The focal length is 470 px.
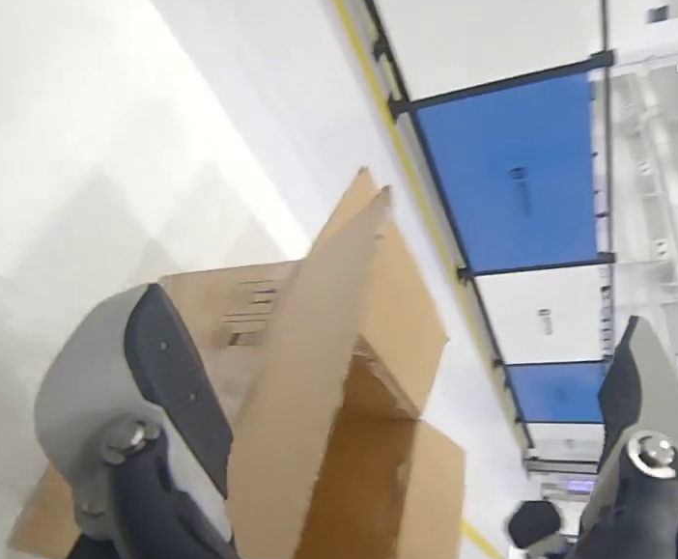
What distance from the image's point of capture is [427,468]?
55.8cm

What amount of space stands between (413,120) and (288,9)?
1.097 m

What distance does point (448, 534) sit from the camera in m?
0.561

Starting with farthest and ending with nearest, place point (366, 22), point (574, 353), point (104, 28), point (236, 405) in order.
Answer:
point (574, 353) > point (366, 22) > point (104, 28) > point (236, 405)

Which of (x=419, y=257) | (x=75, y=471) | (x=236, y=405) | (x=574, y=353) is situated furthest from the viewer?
(x=574, y=353)

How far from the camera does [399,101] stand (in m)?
2.692

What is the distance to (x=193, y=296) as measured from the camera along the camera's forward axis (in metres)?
0.407

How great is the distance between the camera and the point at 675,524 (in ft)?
0.213

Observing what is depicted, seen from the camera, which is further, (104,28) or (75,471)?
(104,28)

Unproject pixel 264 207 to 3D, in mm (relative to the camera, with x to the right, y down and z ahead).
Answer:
(-93, -92, 606)

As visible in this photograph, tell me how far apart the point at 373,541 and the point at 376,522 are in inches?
0.77

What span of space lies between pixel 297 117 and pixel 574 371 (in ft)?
11.944

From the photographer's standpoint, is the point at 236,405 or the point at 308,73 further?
the point at 308,73

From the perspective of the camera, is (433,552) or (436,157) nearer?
(433,552)

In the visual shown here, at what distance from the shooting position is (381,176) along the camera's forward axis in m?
2.550

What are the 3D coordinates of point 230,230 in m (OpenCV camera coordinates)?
(-0.123, -0.056, 0.550)

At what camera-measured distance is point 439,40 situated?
7.726ft

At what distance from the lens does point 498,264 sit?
3.479 metres

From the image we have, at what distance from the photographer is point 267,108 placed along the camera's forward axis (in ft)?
5.586

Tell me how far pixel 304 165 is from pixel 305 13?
0.675 meters

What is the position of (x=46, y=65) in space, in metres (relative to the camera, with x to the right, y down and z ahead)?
(-0.228, -0.167, 0.383)

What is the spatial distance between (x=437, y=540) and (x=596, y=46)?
250.1cm

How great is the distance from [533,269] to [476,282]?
474 mm
